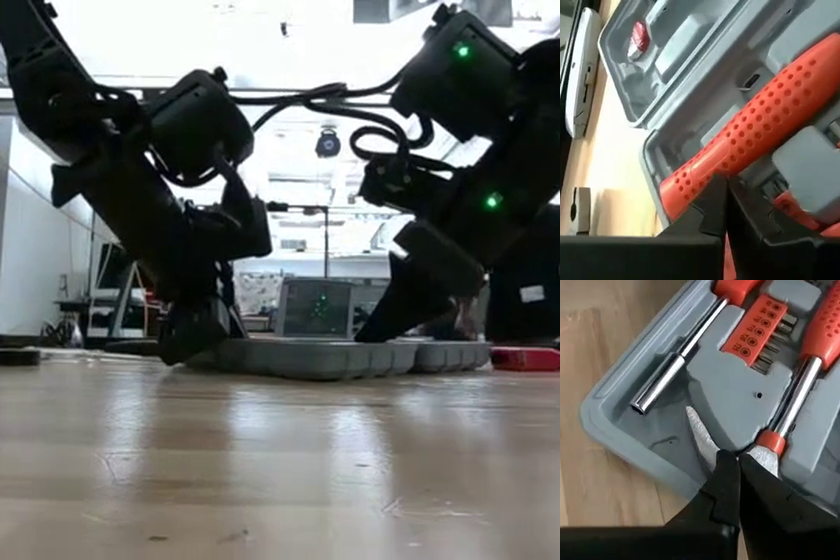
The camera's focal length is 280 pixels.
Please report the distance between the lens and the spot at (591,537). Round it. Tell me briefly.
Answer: The camera is 3 cm from the spot at (591,537).
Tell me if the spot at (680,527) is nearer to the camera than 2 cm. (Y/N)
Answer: N.
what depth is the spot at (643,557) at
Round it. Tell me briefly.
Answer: That's 4 cm.
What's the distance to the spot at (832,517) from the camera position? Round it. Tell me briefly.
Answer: 6 cm or so.
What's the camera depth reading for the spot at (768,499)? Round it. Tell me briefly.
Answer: Around 7 cm.
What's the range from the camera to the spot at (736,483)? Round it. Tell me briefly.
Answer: Its depth is about 8 cm.
